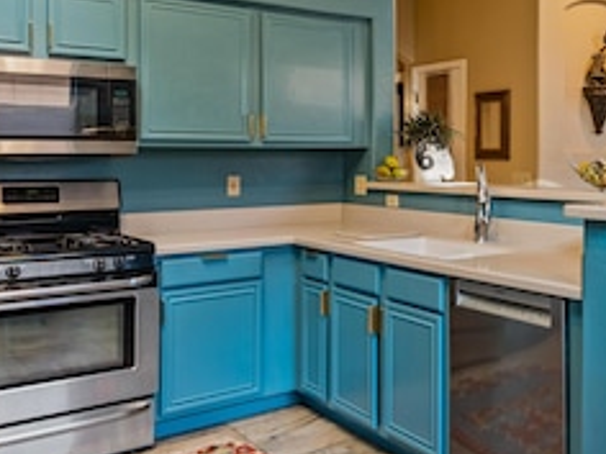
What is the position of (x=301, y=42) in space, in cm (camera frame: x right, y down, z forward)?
(2, -100, 417)

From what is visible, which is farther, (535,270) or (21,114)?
(21,114)

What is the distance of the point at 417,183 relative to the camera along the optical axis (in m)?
4.00

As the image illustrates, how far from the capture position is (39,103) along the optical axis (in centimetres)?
375

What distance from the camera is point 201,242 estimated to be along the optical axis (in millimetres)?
3839

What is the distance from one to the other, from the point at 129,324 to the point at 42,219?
0.78 meters

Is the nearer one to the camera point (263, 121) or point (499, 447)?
point (499, 447)

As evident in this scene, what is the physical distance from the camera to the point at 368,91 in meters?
4.35

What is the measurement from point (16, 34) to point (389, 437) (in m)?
2.36

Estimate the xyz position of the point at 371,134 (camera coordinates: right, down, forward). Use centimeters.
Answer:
(41, -53, 437)

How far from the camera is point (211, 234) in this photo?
13.8 feet

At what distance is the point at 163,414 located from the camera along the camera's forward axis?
376 centimetres

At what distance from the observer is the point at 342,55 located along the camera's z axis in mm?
4278

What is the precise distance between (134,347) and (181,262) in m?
0.41

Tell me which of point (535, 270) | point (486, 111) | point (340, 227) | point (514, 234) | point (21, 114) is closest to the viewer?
point (535, 270)

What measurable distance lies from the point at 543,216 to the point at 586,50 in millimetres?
2840

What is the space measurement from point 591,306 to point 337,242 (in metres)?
1.62

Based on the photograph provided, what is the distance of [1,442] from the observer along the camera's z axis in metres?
3.42

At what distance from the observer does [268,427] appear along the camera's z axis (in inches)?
151

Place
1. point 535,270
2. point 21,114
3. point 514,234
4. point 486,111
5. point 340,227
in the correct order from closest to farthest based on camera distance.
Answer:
point 535,270 → point 514,234 → point 21,114 → point 340,227 → point 486,111

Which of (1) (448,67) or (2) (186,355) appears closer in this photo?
(2) (186,355)

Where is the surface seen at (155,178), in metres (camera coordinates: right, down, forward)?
(-0.72, -0.27, 4.33)

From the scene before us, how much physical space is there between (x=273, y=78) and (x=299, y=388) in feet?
5.27
